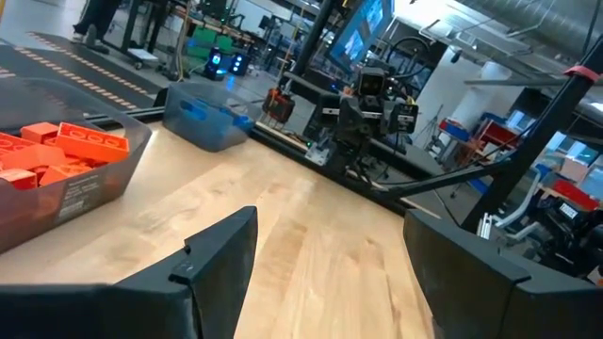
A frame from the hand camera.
Looking down the gripper's axis, the fingertips are behind the orange block at (39, 132) by 22.8 centimeters.
The left-right offset of the orange block at (39, 132) with respect to the end effector is 30.0 centimeters left.
